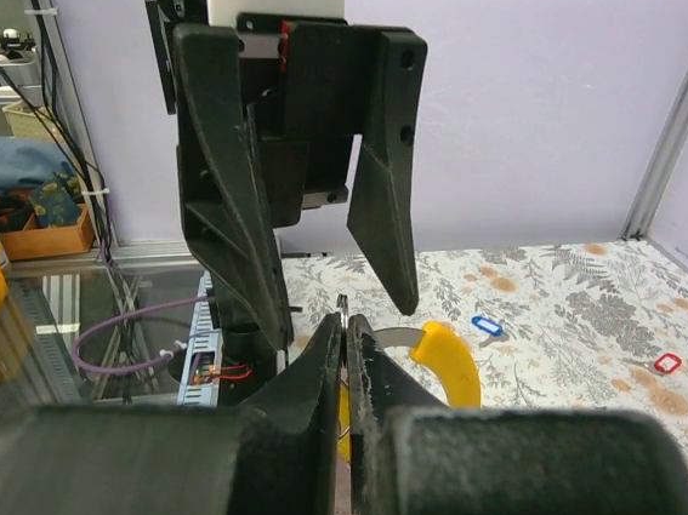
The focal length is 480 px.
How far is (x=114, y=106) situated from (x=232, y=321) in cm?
41.1

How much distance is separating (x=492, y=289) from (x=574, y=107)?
356 mm

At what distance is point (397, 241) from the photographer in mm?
207

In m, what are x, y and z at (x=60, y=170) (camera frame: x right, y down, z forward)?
(-0.539, -0.166, 0.902)

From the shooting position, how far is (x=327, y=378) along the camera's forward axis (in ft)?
0.307

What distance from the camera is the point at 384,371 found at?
0.316ft

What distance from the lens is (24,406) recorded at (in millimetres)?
547

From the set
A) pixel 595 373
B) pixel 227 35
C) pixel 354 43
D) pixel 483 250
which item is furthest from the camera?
pixel 483 250

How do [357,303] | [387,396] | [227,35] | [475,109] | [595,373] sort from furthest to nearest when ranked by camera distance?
[475,109], [357,303], [595,373], [227,35], [387,396]

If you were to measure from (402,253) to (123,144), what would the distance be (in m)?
0.683

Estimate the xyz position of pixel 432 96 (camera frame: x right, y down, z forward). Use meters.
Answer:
(0.145, -0.264, 0.778)

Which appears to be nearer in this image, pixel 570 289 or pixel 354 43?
pixel 354 43

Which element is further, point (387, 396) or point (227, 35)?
point (227, 35)

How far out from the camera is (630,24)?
0.754 m

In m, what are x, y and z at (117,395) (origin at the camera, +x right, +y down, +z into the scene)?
(-0.273, 0.166, 0.567)

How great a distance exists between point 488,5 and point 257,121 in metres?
0.650

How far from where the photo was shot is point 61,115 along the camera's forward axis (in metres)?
0.698

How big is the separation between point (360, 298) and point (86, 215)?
1.600ft

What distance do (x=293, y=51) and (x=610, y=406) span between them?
22.70 inches

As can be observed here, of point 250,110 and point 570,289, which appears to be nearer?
point 250,110

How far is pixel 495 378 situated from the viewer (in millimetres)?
604

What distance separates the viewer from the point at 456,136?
2.697 ft

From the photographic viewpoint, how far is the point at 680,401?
0.579 m
